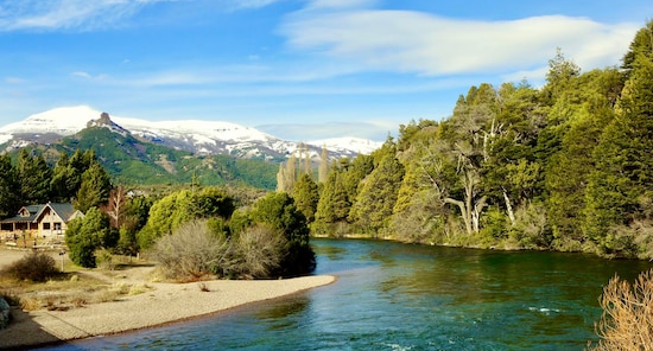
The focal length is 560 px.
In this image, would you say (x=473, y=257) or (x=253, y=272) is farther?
(x=473, y=257)

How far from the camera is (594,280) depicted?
4180 cm

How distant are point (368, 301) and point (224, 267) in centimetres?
1594

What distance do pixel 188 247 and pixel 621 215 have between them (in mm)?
41492

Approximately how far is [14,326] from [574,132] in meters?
59.1

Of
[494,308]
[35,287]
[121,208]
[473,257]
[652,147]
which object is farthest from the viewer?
[121,208]

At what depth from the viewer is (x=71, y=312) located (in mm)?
33842

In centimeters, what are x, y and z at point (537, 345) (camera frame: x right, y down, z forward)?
(947, 765, 2477)

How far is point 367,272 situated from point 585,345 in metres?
31.8

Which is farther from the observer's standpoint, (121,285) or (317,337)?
(121,285)

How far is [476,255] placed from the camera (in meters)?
65.8

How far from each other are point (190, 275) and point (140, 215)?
29607 millimetres

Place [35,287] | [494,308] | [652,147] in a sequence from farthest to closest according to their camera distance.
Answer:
[652,147], [35,287], [494,308]

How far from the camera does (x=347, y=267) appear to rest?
60.5 metres

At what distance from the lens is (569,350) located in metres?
23.7

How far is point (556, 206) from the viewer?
66069mm

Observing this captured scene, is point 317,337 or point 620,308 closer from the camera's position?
point 620,308

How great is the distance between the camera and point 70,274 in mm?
49352

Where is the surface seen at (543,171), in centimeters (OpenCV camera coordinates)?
(2863, -55, 7255)

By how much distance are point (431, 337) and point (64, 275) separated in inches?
1364

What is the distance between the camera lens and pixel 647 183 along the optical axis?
51.2m

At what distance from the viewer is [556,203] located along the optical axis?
217 feet

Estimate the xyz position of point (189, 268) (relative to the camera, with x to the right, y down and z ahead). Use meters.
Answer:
(-11.84, 8.05, 48.50)
